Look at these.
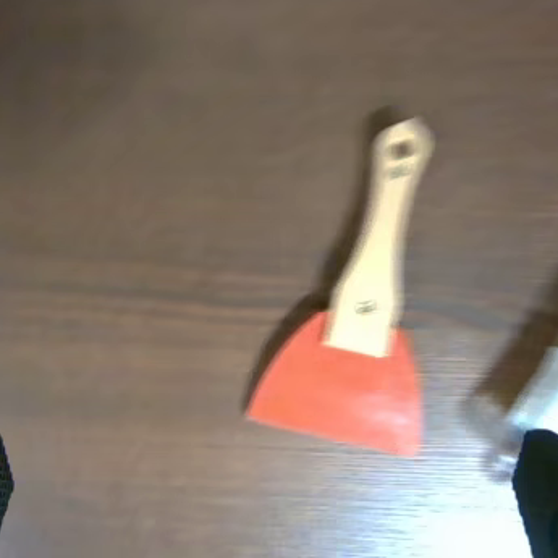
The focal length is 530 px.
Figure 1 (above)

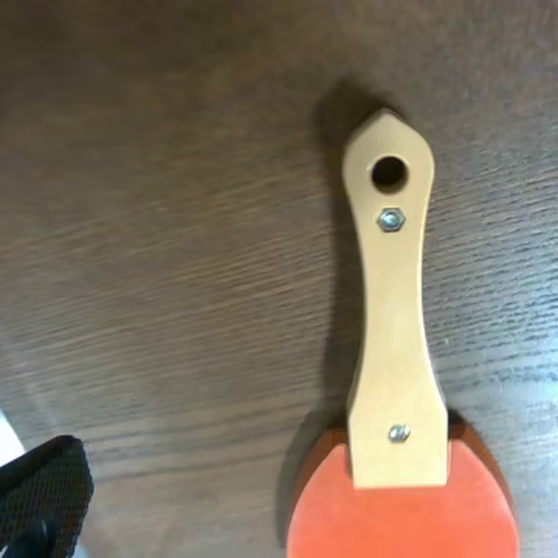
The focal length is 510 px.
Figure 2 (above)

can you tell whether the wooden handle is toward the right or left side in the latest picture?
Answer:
Right
